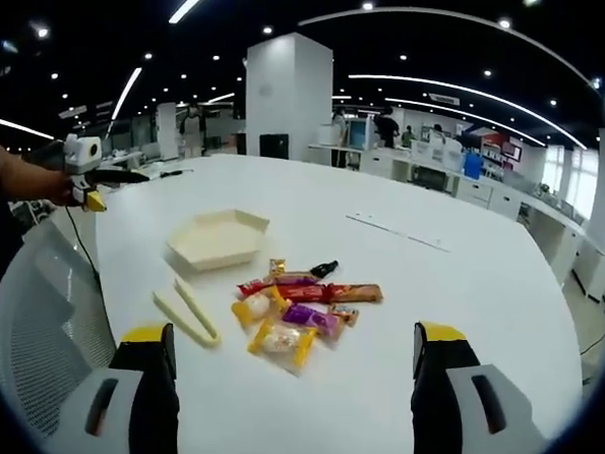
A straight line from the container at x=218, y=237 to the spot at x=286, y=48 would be 318.4 cm long.
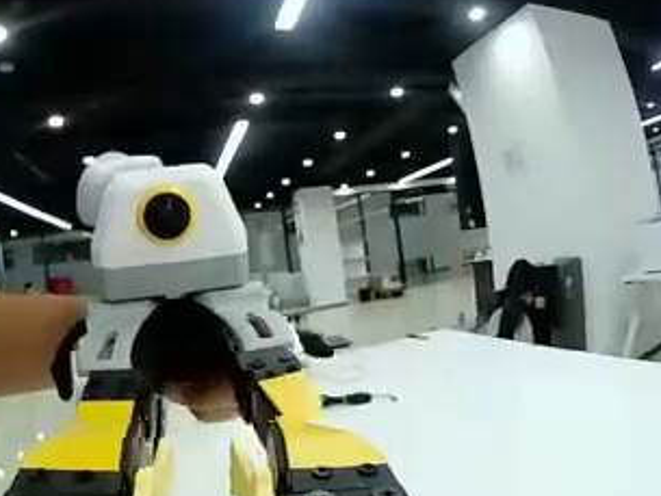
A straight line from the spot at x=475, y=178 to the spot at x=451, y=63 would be 97.3 cm long.
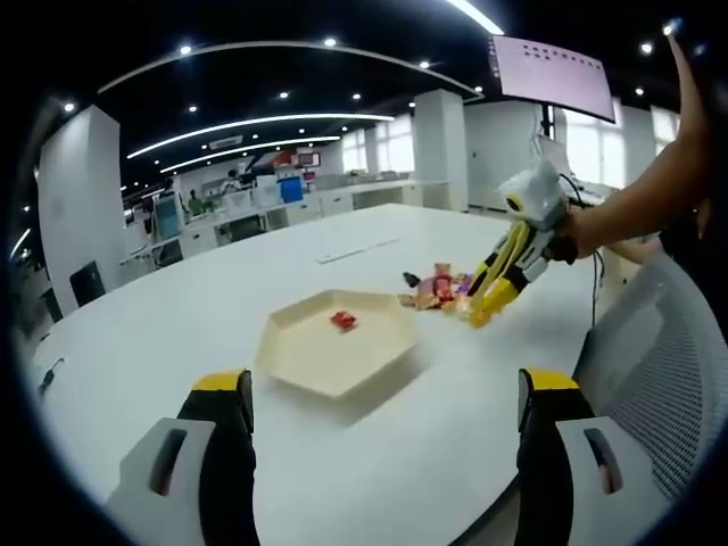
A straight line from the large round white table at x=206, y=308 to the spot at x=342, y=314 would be 33.4 cm long.
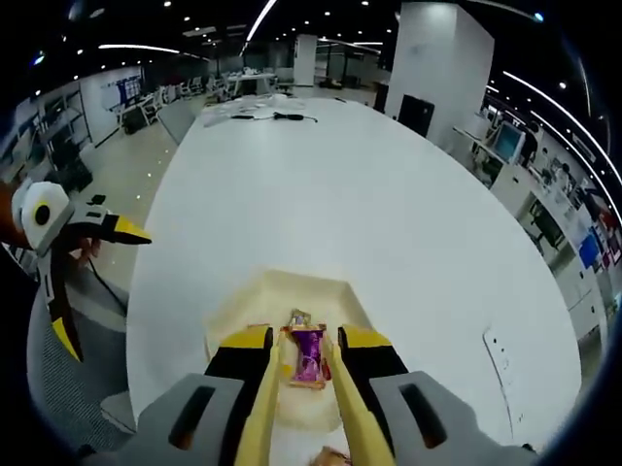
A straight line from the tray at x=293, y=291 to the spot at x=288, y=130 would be 66.2 cm long.
